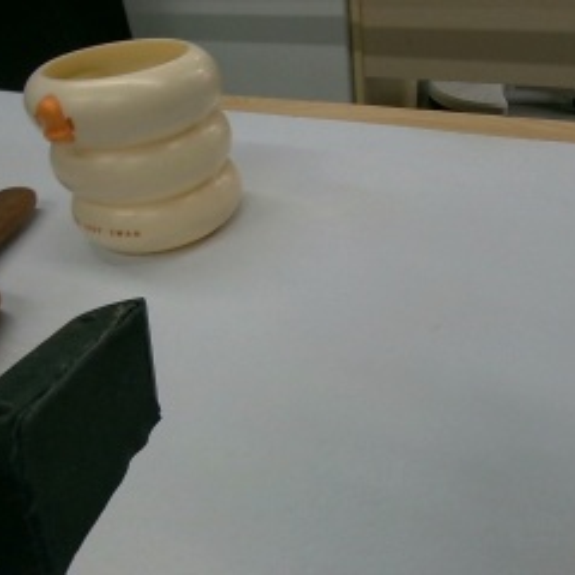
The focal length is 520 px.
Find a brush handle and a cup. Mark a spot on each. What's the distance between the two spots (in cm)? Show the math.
Brush handle: at (3, 214), depth ≈ 32.6 cm
Cup: at (120, 99), depth ≈ 24.7 cm
Difference in the image plane ≈ 11.6 cm
Depth difference = 32.6 - 24.7 = 7.9 cm
Distance = sqrt(difference in the image plane^2 + depth difference^2) = sqrt(11.6^2 + 7.9^2) = 14.0 cm
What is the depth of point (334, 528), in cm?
16.9
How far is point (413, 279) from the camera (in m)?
0.268
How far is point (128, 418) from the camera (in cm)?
8.4
